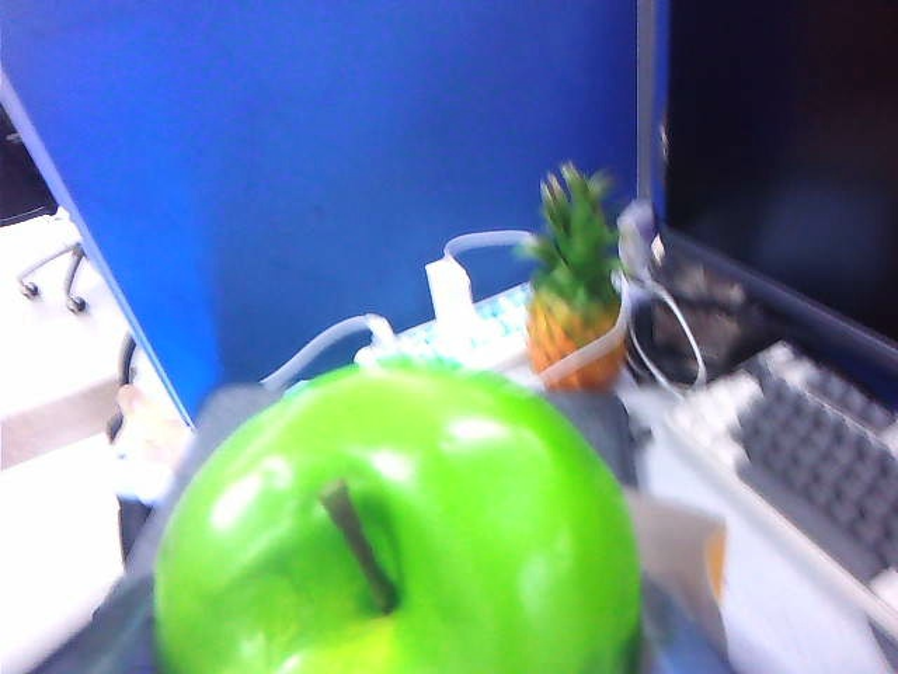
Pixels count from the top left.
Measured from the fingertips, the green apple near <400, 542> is 1.8 cm away.
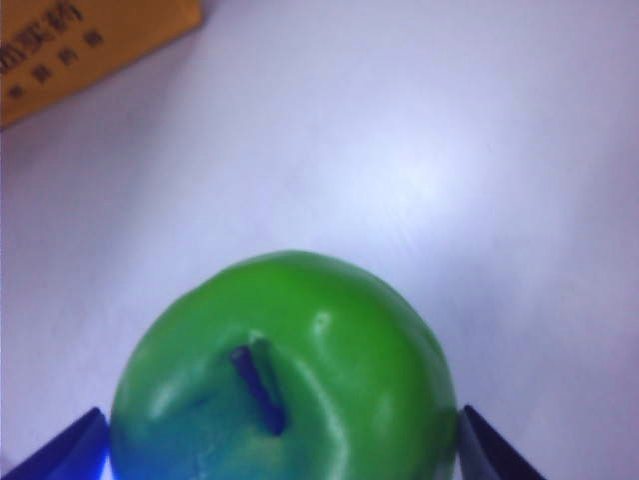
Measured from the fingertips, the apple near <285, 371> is 1.9 cm away.
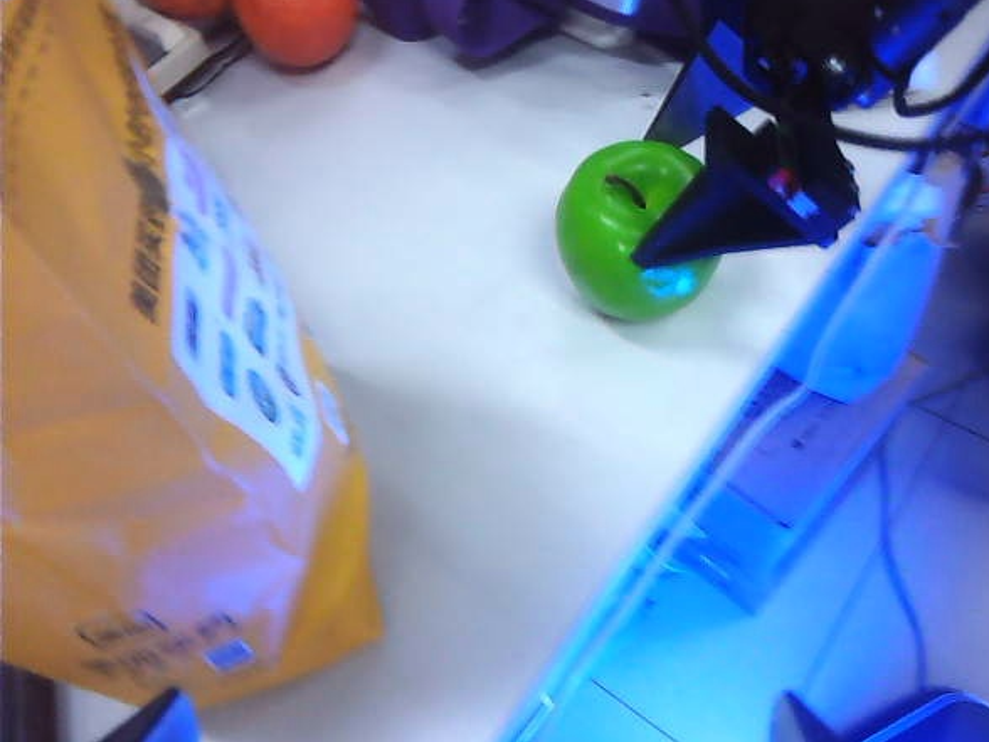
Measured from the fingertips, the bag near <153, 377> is 10.7 cm away.
